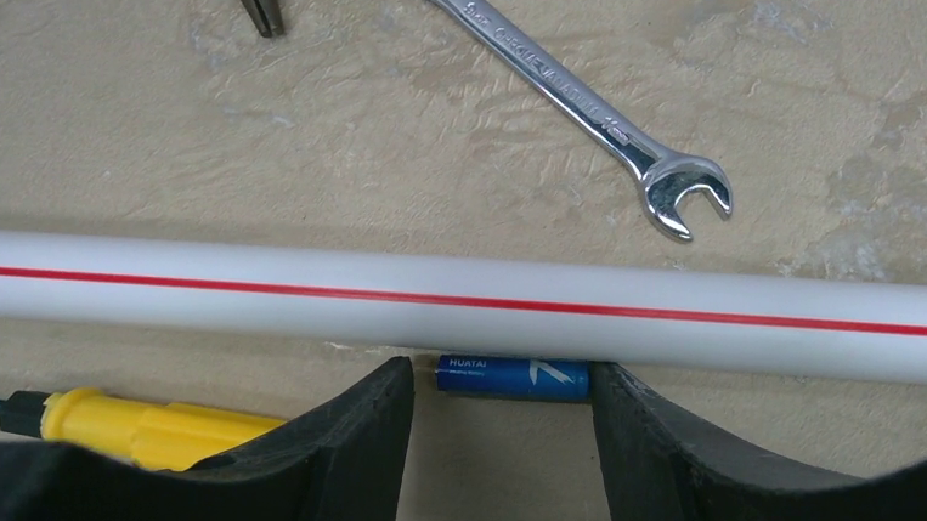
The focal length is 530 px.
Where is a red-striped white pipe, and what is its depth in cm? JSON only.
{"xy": [891, 333], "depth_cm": 12.0}
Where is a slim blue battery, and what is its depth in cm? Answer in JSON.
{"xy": [475, 375], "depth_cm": 14.1}
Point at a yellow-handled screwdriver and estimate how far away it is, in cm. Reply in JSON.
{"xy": [160, 436], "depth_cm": 14.3}
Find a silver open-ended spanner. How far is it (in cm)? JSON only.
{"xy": [672, 173], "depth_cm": 15.3}
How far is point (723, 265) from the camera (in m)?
0.154
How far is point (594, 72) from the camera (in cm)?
16.3
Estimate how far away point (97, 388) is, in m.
0.160
